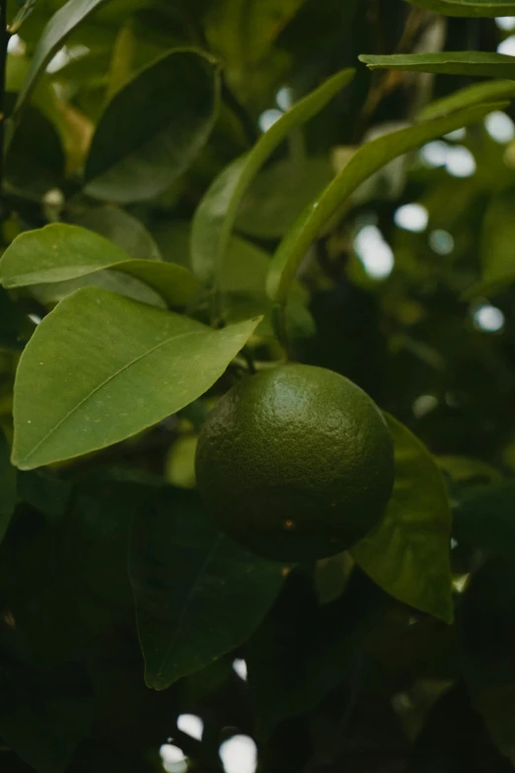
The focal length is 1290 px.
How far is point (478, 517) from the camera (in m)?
0.473
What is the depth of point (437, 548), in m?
0.436
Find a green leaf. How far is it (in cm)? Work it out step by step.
Pixel: (110, 374)
Edge pixels: (15, 414), (257, 319)
Size in the image = sqrt((257 - 15)^2 + (414 - 319)^2) = 260 px
Actual size ≈ 7.4 cm
Depth = focal length * actual size / size in the image = 1290 * 7.4 / 260 = 36.7 cm
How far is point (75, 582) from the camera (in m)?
0.465
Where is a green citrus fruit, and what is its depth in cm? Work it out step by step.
Pixel: (296, 463)
Edge pixels: (197, 447), (393, 479)
Size in the image = sqrt((393 - 197)^2 + (479 - 447)^2) = 199 px
Actual size ≈ 6.1 cm
Depth = focal length * actual size / size in the image = 1290 * 6.1 / 199 = 39.5 cm
